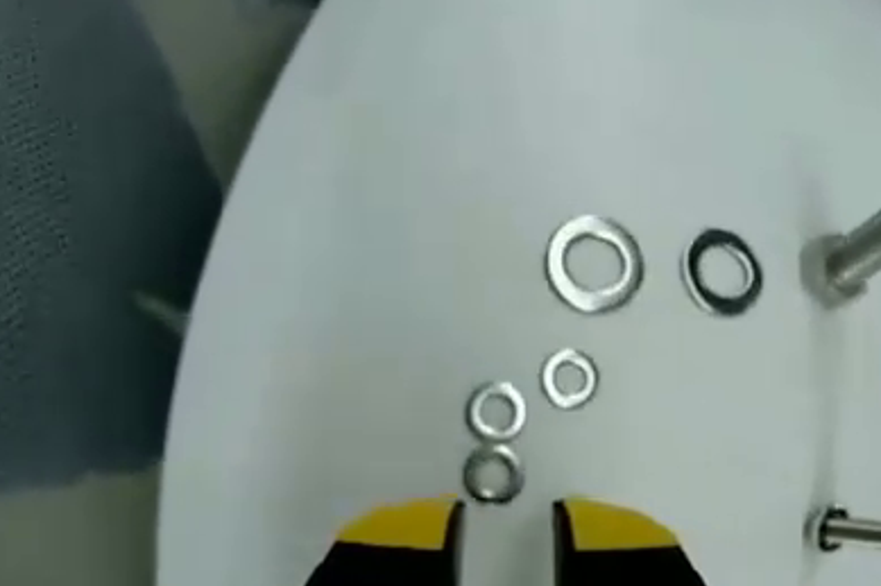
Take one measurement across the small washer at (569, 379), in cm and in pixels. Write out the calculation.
True size ≈ 2.0 cm
Edge pixels: (569, 349), (569, 408)
Size in the image = 408 − 349 = 59 px
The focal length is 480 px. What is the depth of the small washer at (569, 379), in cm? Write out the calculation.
Depth = focal length × true size ÷ size in the image = 480 × 2.0 ÷ 59 = 16.3 cm
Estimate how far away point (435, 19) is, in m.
0.21
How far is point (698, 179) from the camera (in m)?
0.18
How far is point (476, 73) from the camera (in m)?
0.20
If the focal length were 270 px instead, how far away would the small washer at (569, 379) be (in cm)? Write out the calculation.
Depth = focal length × true size ÷ size in the image = 270 × 2.0 ÷ 59 = 9.2 cm
